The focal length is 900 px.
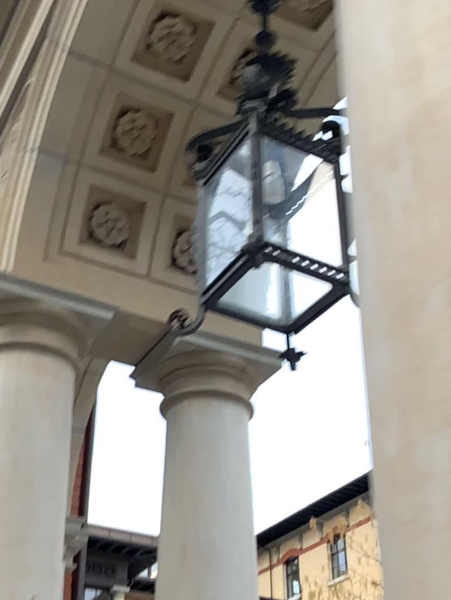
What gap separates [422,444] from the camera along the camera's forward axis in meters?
0.88

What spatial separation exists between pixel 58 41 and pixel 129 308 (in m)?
1.03

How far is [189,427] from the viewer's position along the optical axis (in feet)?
10.8

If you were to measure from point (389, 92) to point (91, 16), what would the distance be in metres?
2.37

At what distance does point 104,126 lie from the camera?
11.5ft

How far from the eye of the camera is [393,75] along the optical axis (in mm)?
1183

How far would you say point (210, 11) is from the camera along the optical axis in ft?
11.1

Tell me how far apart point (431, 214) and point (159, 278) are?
2546 millimetres

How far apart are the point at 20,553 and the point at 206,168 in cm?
131

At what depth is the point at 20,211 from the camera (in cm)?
337

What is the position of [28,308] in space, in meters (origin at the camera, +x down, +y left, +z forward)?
(0.03, 0.70, 3.20)

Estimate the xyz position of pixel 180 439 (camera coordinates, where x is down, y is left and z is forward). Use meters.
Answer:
(0.51, 0.16, 3.28)

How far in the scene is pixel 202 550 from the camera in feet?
9.93

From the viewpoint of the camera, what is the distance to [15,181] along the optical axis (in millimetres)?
3444

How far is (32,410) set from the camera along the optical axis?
2.97 metres

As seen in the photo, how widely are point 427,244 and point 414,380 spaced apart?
0.16 m

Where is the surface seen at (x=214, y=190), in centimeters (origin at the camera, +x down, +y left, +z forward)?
(-33, 3, 274)

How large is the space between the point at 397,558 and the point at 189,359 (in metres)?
2.57
